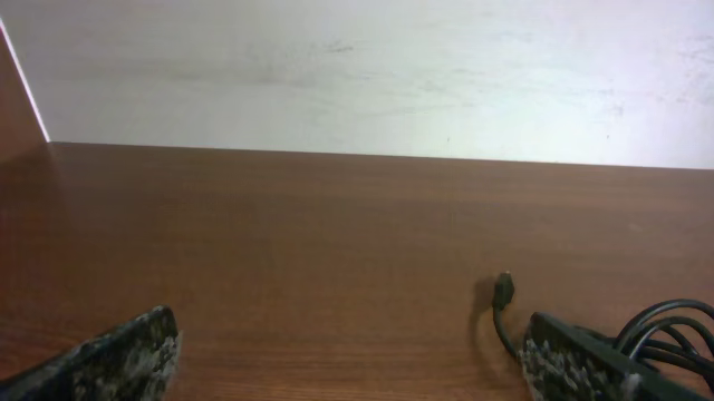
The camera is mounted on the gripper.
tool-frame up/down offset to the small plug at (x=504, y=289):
down 0.15 m
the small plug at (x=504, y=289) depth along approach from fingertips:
0.20 m
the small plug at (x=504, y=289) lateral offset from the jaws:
right 0.14 m
